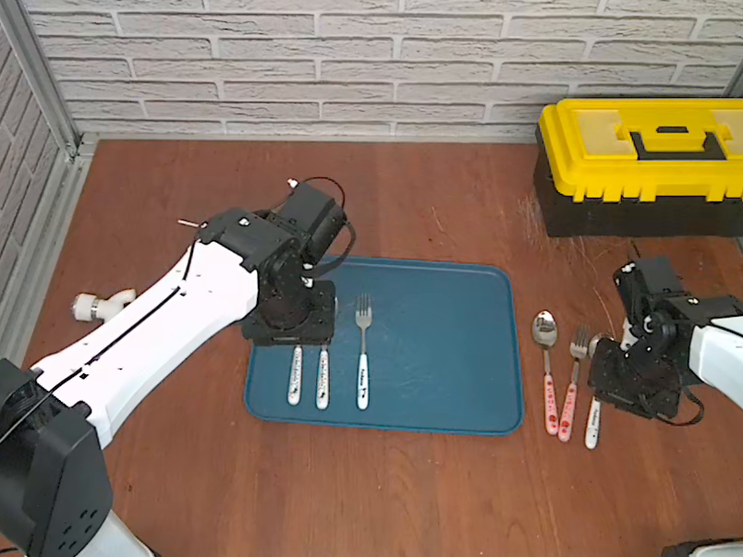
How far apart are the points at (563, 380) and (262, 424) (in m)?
0.421
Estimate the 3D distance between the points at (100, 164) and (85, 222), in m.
0.137
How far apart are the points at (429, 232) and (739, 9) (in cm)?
60.1
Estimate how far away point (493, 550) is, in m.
0.807
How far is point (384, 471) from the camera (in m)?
0.861
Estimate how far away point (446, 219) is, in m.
1.122
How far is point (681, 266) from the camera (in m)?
1.060
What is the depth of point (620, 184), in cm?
96.9
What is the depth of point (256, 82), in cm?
117.0
